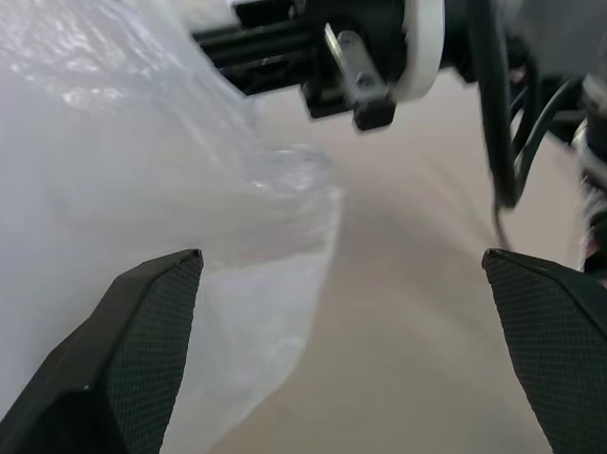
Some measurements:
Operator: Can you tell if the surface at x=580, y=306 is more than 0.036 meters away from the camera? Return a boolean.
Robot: True
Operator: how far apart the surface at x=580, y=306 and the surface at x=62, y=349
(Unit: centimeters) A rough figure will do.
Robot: The distance is about 8 centimeters.
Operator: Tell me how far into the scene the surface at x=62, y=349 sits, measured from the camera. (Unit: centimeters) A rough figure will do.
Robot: About 6 centimeters.
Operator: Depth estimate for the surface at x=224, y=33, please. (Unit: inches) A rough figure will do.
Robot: Maybe 6 inches.
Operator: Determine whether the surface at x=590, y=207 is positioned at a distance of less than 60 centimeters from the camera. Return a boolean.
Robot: True
